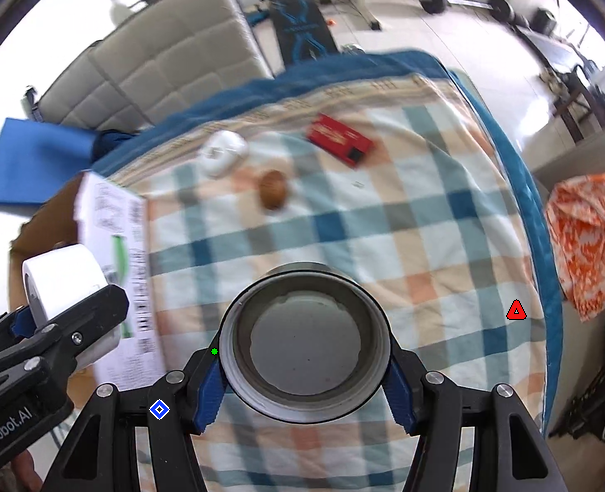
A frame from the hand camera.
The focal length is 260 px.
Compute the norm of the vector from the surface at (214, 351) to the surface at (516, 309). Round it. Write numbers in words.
Eleven inches
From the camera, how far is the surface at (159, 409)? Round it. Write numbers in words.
Two inches
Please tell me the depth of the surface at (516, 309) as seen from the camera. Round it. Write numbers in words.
Eight inches
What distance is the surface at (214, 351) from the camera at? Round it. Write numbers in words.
Four inches
